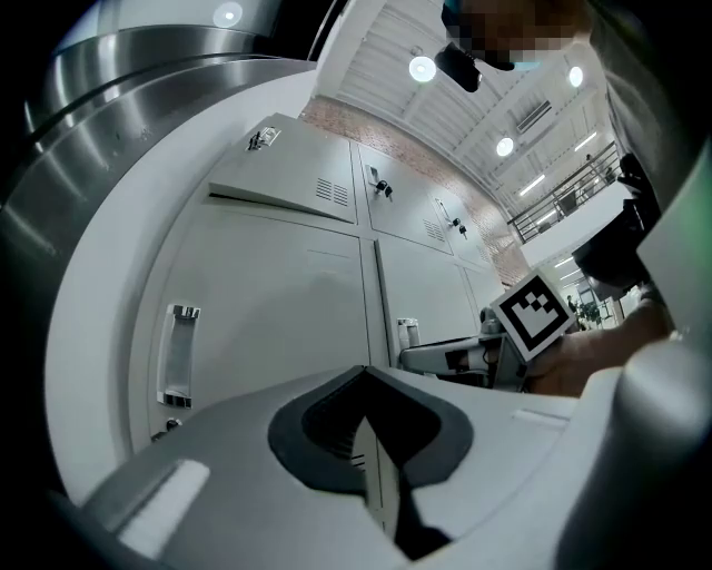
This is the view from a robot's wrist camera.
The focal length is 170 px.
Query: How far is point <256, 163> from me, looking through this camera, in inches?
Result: 9.6
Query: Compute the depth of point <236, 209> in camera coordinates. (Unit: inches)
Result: 8.3
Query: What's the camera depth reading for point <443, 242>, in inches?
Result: 17.0
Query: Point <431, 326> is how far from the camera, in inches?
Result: 11.0
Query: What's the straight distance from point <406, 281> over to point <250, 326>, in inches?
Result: 10.0
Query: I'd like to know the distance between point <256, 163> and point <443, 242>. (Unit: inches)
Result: 18.8
